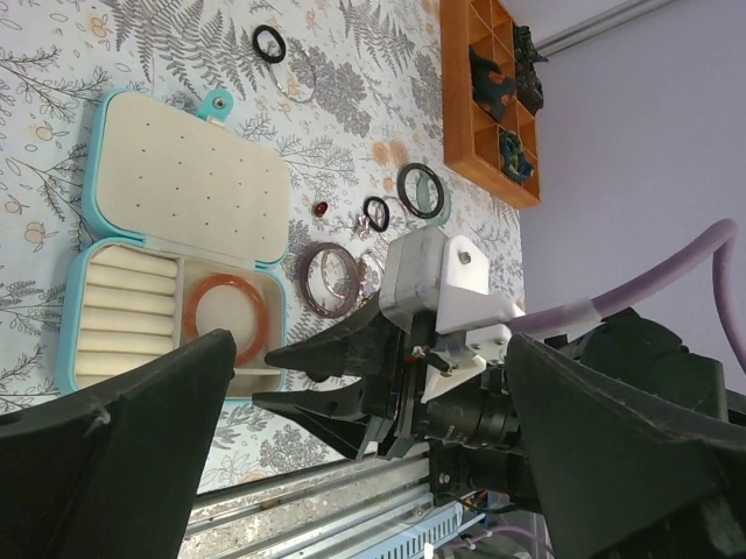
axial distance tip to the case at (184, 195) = 18.6 cm
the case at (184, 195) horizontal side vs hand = Left
